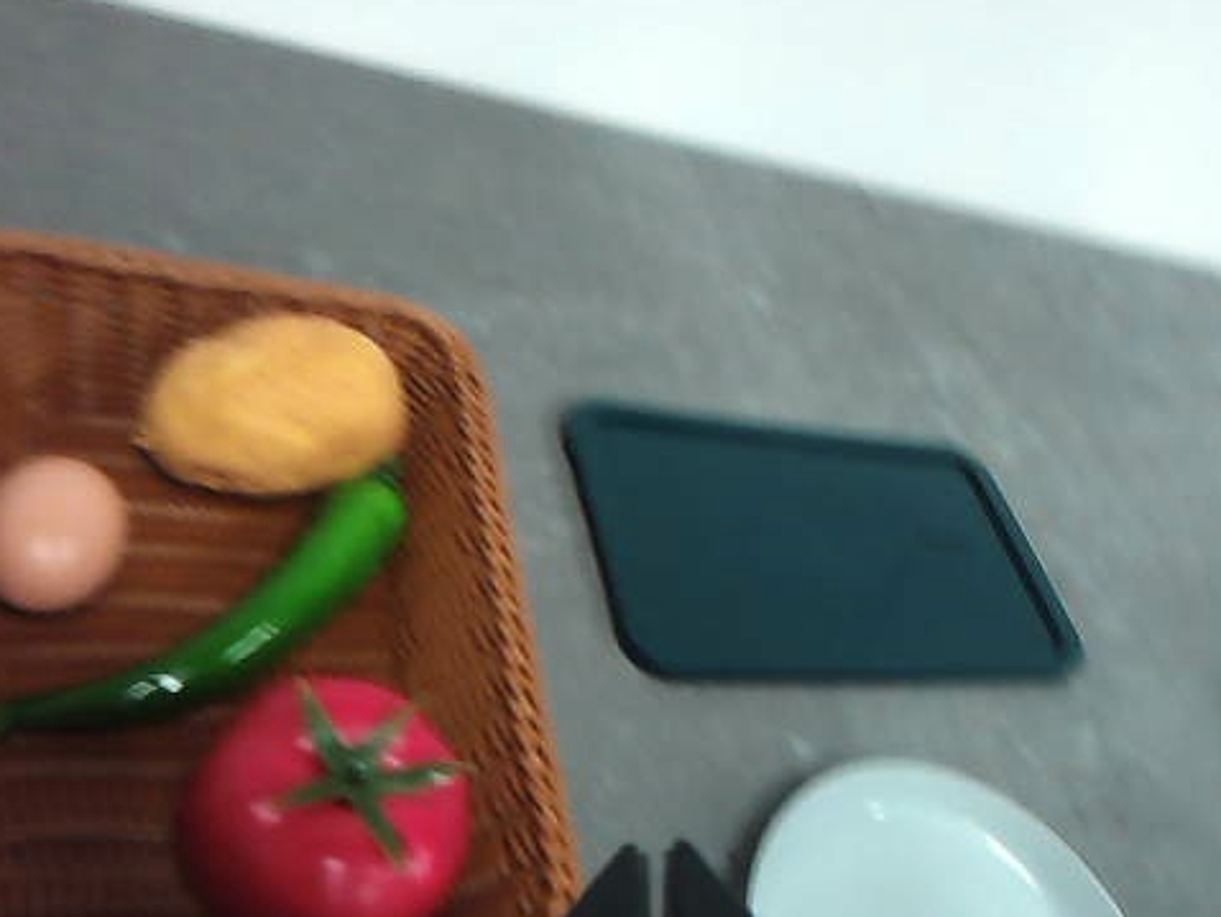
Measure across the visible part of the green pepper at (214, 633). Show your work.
Real span ≈ 14.0 cm
Edges: (61, 729), (408, 513)
Apparent span = √((408 - 61)² + (729 - 513)²) = 409 px
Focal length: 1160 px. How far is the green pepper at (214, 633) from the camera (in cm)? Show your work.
Depth = focal length · real span / apparent span = 1160 · 14.0 / 409 = 39.7 cm
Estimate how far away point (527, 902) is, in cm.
34.3
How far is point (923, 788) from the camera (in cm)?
50.1
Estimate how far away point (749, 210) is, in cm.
77.9
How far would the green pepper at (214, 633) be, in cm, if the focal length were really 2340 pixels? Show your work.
Depth = focal length · real span / apparent span = 2340 · 14.0 / 409 = 80.1 cm
